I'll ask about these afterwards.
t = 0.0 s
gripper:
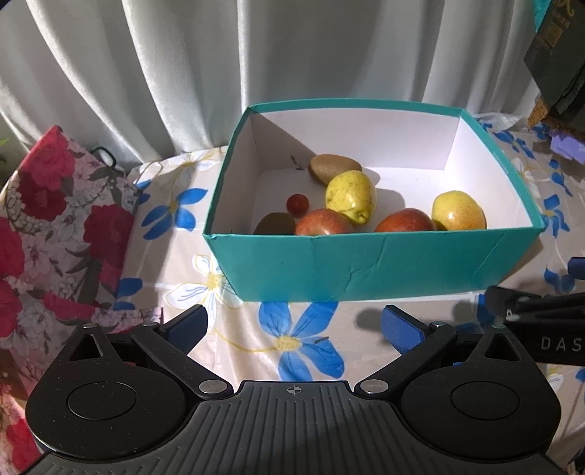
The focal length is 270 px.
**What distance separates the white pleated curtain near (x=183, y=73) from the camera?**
31.4 centimeters

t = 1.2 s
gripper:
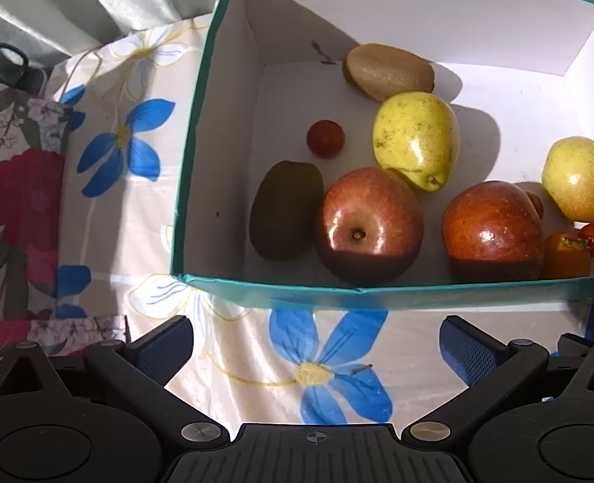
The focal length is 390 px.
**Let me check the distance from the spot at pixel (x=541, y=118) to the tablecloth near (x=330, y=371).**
26.0 centimeters

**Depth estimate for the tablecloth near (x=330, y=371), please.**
24.2 centimeters

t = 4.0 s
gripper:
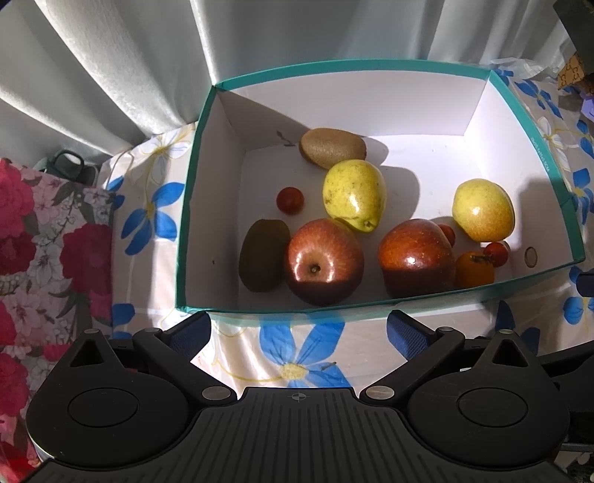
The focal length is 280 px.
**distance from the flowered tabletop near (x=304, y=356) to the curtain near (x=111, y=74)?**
37.2 centimeters

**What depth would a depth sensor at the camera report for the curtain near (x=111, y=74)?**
22.3 centimeters

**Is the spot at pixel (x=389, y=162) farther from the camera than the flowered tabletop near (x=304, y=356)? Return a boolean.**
True

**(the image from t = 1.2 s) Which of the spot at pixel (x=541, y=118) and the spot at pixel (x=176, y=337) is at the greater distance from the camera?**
The spot at pixel (x=541, y=118)

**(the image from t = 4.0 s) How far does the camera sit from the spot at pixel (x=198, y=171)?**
19.8 centimeters

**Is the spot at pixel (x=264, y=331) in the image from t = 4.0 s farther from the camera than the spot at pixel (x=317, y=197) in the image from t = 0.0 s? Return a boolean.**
False

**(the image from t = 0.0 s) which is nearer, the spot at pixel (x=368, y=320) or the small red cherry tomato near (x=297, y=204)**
The spot at pixel (x=368, y=320)

